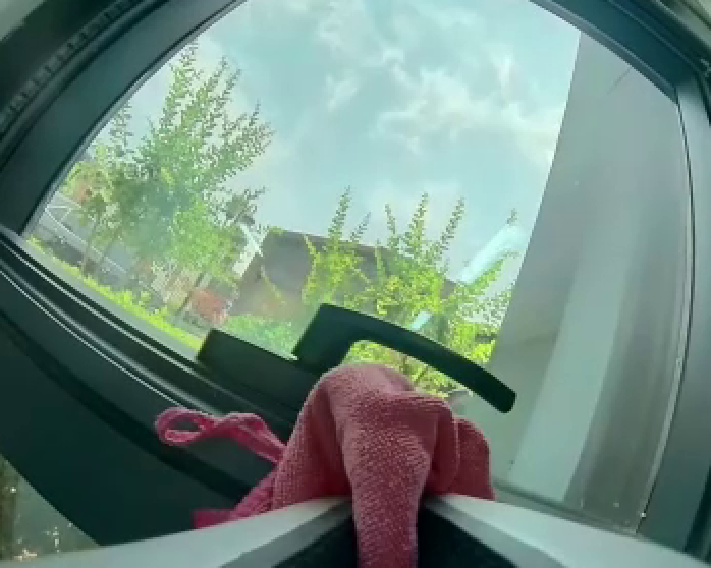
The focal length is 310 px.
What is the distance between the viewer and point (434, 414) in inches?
3.66

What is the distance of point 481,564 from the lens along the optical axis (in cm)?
5.0

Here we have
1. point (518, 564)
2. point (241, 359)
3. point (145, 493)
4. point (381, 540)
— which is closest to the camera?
point (518, 564)

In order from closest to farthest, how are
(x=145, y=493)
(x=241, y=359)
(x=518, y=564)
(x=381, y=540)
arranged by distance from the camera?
(x=518, y=564)
(x=381, y=540)
(x=145, y=493)
(x=241, y=359)

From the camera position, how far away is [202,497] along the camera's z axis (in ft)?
0.338

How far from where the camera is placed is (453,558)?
0.058m

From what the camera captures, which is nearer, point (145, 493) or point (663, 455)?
point (145, 493)

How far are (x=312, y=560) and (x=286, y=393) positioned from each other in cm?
9.2

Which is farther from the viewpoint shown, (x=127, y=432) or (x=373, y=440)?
(x=127, y=432)

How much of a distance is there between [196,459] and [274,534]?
65 mm

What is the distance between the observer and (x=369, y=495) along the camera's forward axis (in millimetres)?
75

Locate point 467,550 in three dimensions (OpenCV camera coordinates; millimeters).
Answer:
(27, 66, 55)

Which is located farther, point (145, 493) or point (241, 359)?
point (241, 359)

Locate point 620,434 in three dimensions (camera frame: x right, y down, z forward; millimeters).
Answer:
(295, 157, 240)

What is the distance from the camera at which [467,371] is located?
15.9 cm

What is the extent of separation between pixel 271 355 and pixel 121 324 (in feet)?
0.276

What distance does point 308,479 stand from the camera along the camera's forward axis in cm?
9.2

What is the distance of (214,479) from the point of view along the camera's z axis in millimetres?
113

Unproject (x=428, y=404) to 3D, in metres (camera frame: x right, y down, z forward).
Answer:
(0.024, 0.040, 0.095)

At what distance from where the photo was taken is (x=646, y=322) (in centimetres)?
28.4

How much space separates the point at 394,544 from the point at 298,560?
2.9 cm

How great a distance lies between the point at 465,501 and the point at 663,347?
0.350 metres

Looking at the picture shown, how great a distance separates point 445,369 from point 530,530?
0.108 meters
